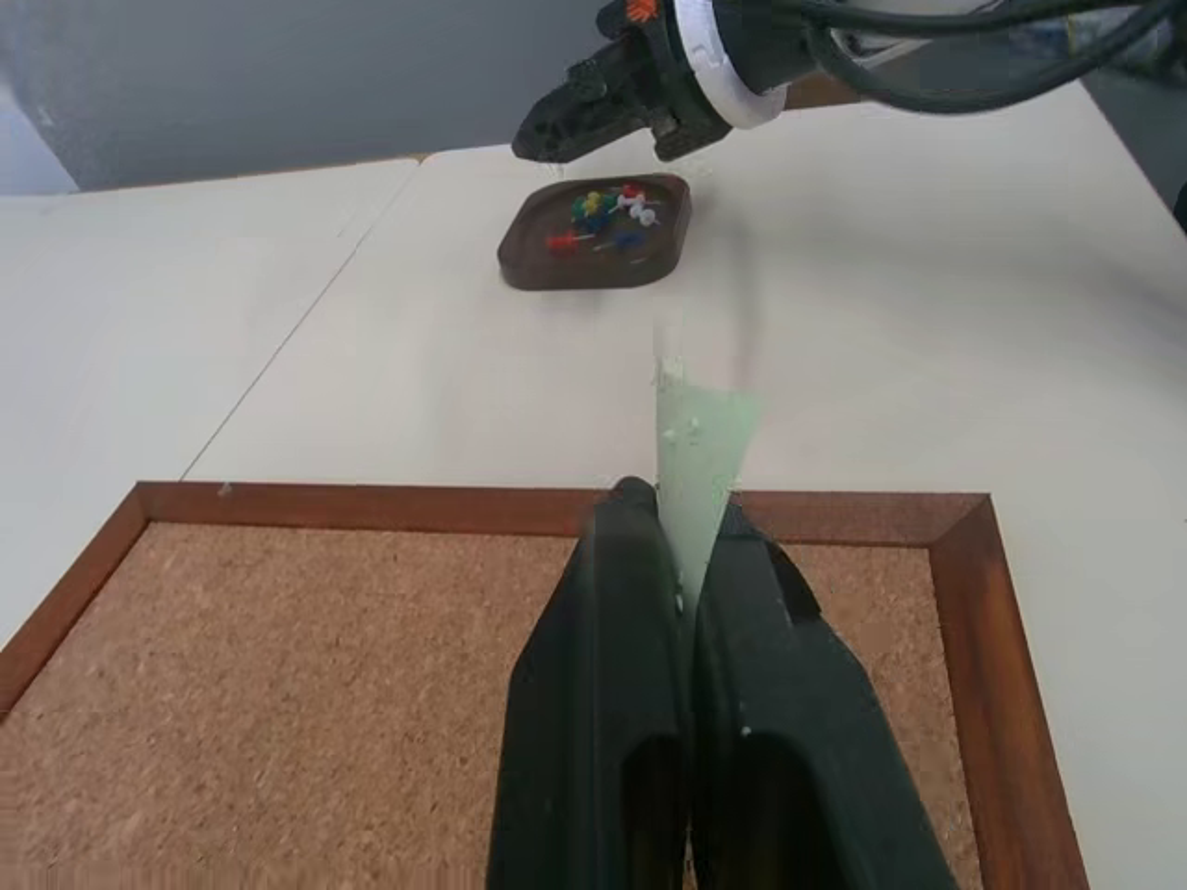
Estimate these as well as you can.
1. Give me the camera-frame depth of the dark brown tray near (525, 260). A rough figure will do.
It's roughly 35 cm from the lens.
